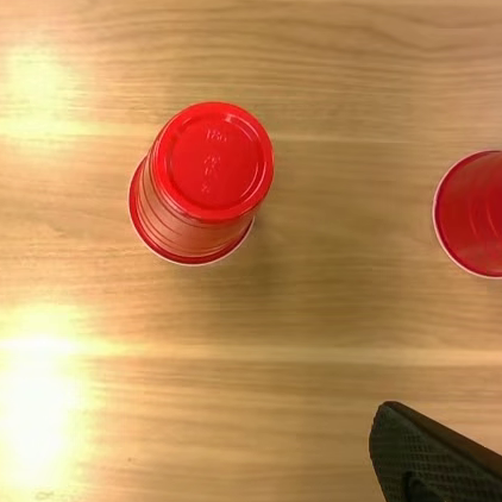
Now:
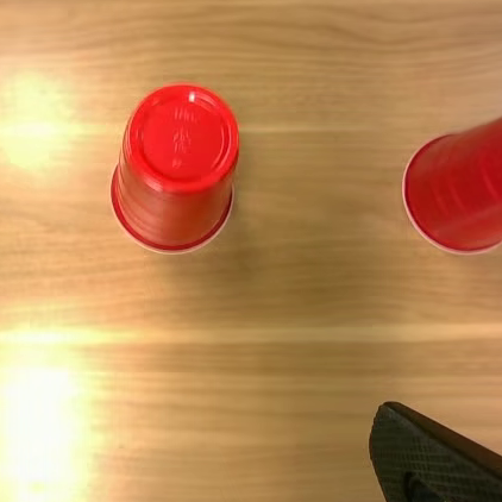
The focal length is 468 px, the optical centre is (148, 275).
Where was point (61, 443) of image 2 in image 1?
[68, 453]
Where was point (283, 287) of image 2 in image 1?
[302, 305]
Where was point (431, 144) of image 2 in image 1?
[467, 161]
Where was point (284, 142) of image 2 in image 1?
[313, 152]
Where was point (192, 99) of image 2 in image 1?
[225, 119]
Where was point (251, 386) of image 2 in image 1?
[263, 404]
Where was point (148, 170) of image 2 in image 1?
[175, 195]
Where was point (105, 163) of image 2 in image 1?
[123, 167]
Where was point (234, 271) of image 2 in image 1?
[253, 287]
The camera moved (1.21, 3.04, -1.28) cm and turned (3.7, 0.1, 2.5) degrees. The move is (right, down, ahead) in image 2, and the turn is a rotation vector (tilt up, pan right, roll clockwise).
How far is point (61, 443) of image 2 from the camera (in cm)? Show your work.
Match in image 1: (68, 453)
Lens distortion: small
Without the rotation = (68, 453) rotated by (-3.7, -0.1, -2.5) degrees = (74, 492)
Disparity in y = 492 − 443 = 49 px
Pixels from centre = 492 − 275 = 217 px
Depth = (focal length × move down − pixels from centre × move ahead) ÷ disparity = (468 × 3.04 − 217 × (-1.28)) ÷ 49 = (1422.72 − (-277.76)) ÷ 49 = 1700.48 ÷ 49 = 34.7 cm
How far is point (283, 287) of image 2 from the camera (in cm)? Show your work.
Match in image 1: (302, 305)
Lens distortion: small
Without the rotation = (302, 305) rotated by (-3.7, -0.1, -2.5) degrees = (304, 329)
Disparity in y = 329 − 287 = 42 px
Pixels from centre = 329 − 275 = 54 px
Depth = (focal length × move down − pixels from centre × move ahead) ÷ disparity = (468 × 3.04 − 54 × (-1.28)) ÷ 42 = (1422.72 − (-69.12)) ÷ 42 = 1491.84 ÷ 42 = 35.5 cm
